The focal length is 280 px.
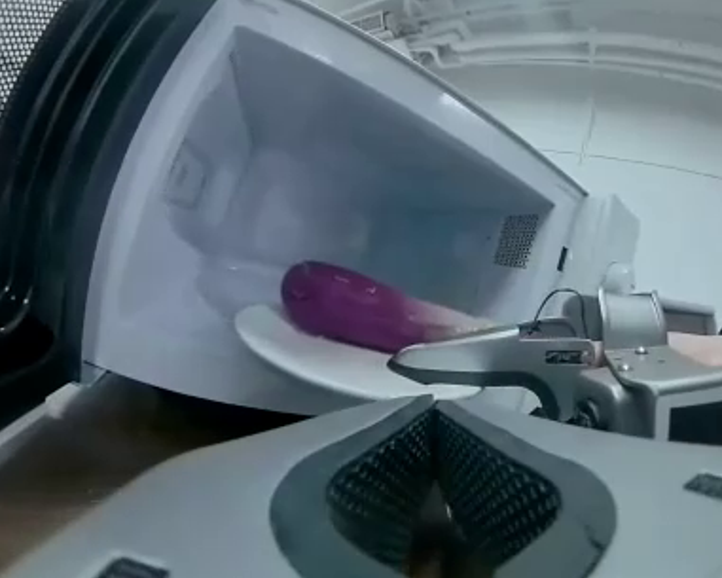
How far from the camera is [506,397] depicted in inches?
8.90

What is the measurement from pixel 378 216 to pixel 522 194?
24.8 cm

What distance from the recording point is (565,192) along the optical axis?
0.675 ft

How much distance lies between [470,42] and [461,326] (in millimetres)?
2653

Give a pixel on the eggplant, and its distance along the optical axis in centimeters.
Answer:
(342, 304), 18.5 centimeters

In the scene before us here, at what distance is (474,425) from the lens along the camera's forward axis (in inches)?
3.19

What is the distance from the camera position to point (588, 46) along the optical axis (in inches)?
43.34

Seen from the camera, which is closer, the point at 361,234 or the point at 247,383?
the point at 247,383

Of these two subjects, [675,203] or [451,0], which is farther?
[451,0]

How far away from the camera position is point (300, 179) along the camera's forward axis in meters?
0.39

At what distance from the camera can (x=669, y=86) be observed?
3.382 feet

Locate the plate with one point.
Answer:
(290, 342)

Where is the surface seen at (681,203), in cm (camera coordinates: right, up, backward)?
(205.2, 51.2, -105.9)

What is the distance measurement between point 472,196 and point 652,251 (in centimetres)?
194.0

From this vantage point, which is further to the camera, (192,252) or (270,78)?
(192,252)

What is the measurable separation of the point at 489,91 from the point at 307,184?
268.8 cm

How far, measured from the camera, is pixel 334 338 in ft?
0.62

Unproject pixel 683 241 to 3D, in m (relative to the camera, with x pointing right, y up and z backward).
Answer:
(1.992, 0.241, -1.055)

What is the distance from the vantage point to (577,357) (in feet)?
0.35
